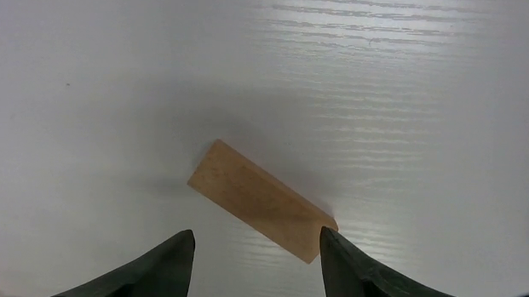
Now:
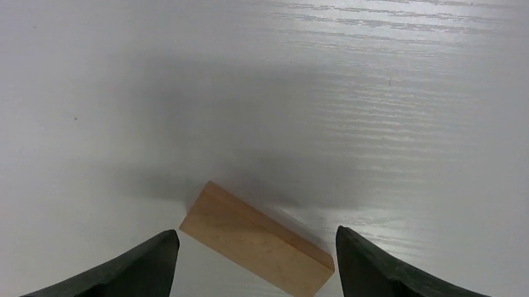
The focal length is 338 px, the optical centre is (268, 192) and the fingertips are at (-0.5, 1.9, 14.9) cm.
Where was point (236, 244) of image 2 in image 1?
[243, 200]
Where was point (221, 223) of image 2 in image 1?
[229, 178]
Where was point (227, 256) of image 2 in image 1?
[232, 215]
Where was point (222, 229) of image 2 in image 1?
[230, 184]
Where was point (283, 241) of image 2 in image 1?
[289, 199]
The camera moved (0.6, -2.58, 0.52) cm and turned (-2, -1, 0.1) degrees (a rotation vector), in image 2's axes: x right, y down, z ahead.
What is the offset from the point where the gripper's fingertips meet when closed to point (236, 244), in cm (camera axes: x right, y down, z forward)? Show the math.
In image 1: (243, 200)
Lens distortion: small
Without the rotation = (243, 200) rotated by (2, 1, -0.1) degrees = (249, 188)
Shift in y = 188 - 244 = -56 px
Pixels from centre = 188 - 192 = -4 px
Depth = (focal length * move down - pixels from centre * move ahead) / shift = (338 * (-2.58) - (-4) * 0.52) / (-56) = (-872.04 - (-2.08)) / (-56) = -869.96 / (-56) = 15.5 cm
Right of the camera = (x - centre x) * depth / focal length = (236 - 268) * 15.5 / 338 = -1.5 cm
Down from the camera = (y - centre y) * depth / focal length = (244 - 192) * 15.5 / 338 = 2.4 cm
Offset = (right, down, depth) - fingertips = (-1.5, 2.4, 15.5) - (-0.5, 1.9, 14.9) = (-1.0, 0.5, 0.6) cm
Would the fingertips close on that exact spot? yes
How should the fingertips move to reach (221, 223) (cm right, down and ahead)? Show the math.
In image 1: (229, 178)
Lens distortion: small
Without the rotation = (229, 178) rotated by (2, 1, -0.1) degrees = (235, 166)
Shift in y = 166 - 223 = -57 px
Pixels from centre = 166 - 192 = -26 px
Depth = (focal length * move down - pixels from centre * move ahead) / shift = (338 * (-2.58) - (-26) * 0.52) / (-57) = (-872.04 - (-13.52)) / (-57) = -858.52 / (-57) = 15.1 cm
Right of the camera = (x - centre x) * depth / focal length = (221 - 268) * 15.1 / 338 = -2.1 cm
Down from the camera = (y - centre y) * depth / focal length = (223 - 192) * 15.1 / 338 = 1.4 cm
Offset = (right, down, depth) - fingertips = (-2.1, 1.4, 15.1) - (-0.5, 1.9, 14.9) = (-1.6, -0.5, 0.2) cm
Would the fingertips close on that exact spot? maybe
